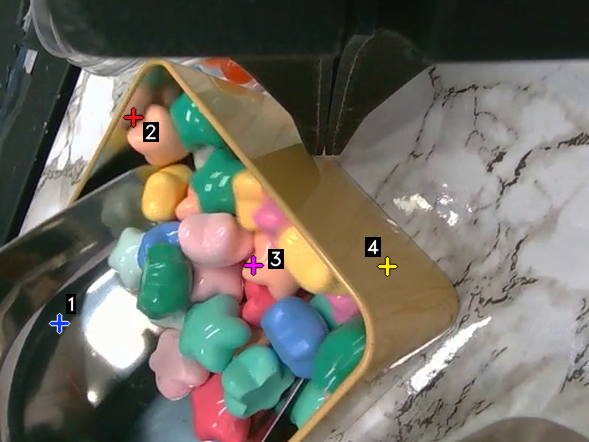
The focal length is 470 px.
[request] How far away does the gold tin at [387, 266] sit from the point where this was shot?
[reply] 0.119 m
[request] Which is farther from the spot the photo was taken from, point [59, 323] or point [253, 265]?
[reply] point [59, 323]
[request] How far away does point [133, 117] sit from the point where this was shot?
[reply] 0.167 m
